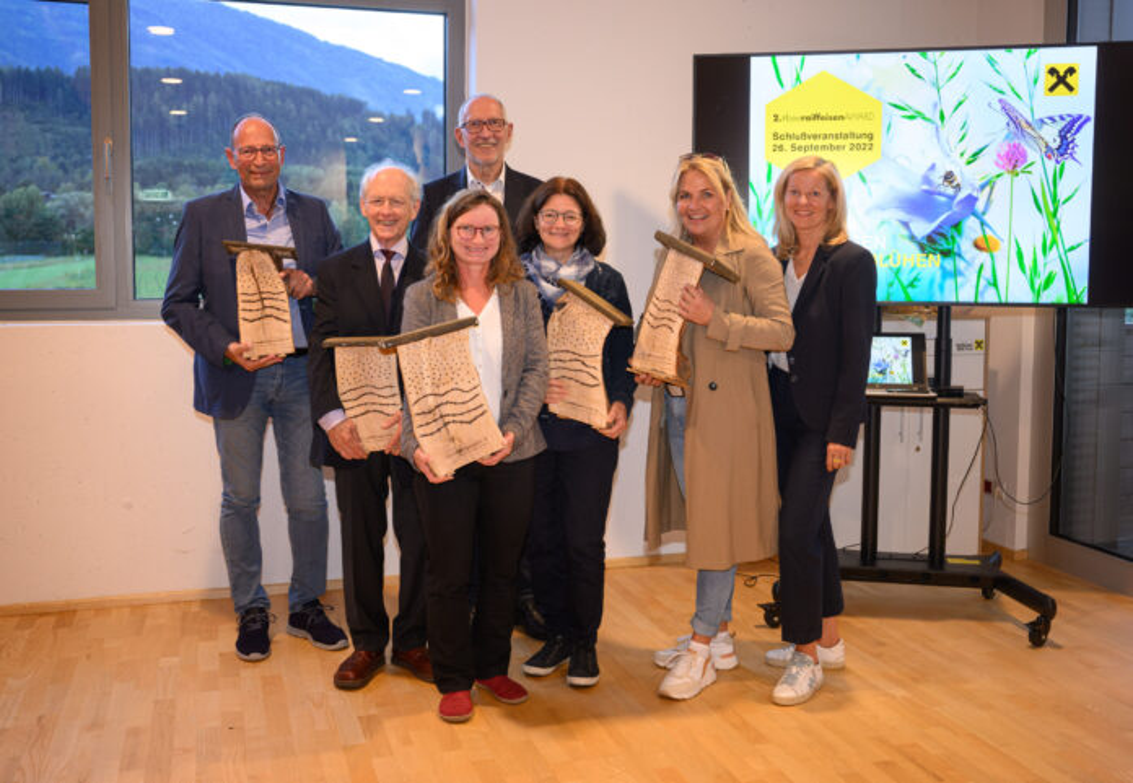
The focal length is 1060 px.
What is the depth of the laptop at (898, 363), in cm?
392.6
